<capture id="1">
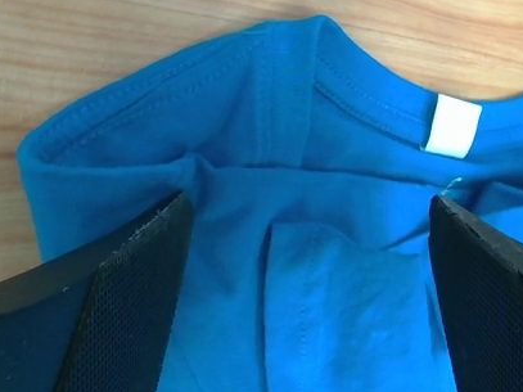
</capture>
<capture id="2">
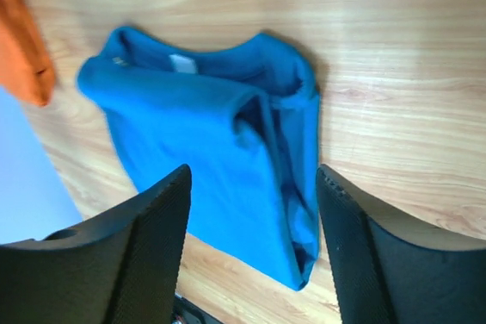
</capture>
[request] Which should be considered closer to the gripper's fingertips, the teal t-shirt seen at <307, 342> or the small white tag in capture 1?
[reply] teal t-shirt
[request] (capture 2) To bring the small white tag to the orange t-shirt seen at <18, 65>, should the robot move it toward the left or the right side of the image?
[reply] left
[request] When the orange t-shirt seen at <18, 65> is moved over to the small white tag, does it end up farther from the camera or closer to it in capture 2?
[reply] closer
